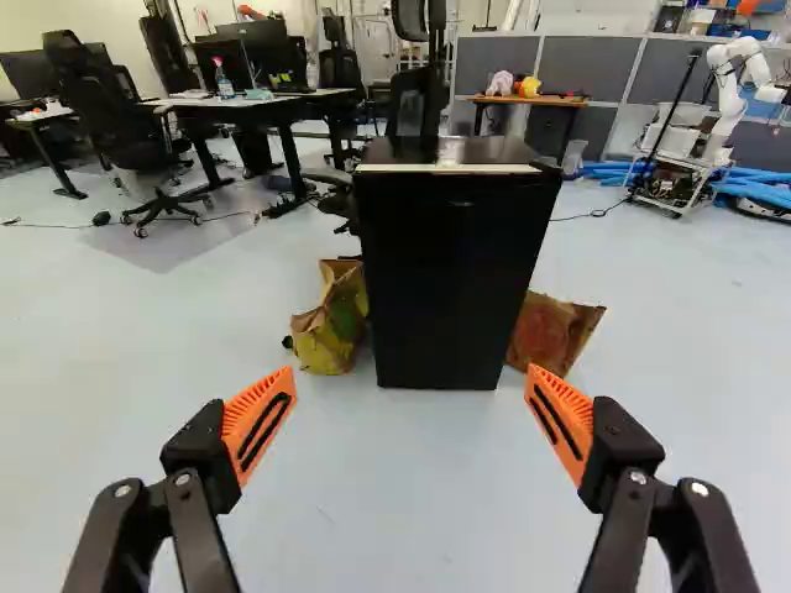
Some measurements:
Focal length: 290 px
With fingers that open to 20 cm, is the black mini fridge at (x=451, y=277) too wide for the gripper to close around it? Return JSON.
Answer: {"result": true}
Would a person carrying the yellow-green bag at (x=329, y=324) over to the brown paper bag at (x=551, y=331) have to move it toward the right or the left side of the photo? Return JSON.
Answer: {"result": "right"}
From the camera's view, to reach the yellow-green bag at (x=329, y=324), which way must the black mini fridge at (x=451, y=277) travel horizontally? Return JSON.
Answer: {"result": "left"}
